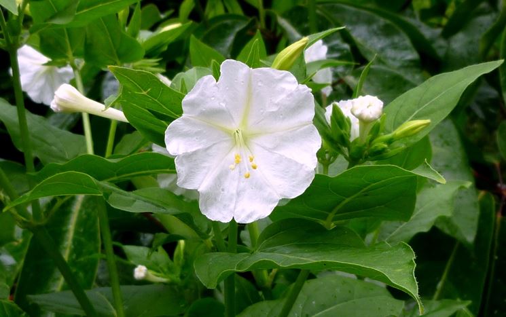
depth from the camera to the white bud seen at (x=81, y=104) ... 22.6 cm
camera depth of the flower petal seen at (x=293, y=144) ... 20.3 cm
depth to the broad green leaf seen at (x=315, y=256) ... 19.0 cm
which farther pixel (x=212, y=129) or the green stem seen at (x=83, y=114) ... The green stem seen at (x=83, y=114)
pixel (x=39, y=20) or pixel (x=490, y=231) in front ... Pixel (x=39, y=20)
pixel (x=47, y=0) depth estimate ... 22.1 cm
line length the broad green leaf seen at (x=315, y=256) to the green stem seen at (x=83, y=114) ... 8.2 cm
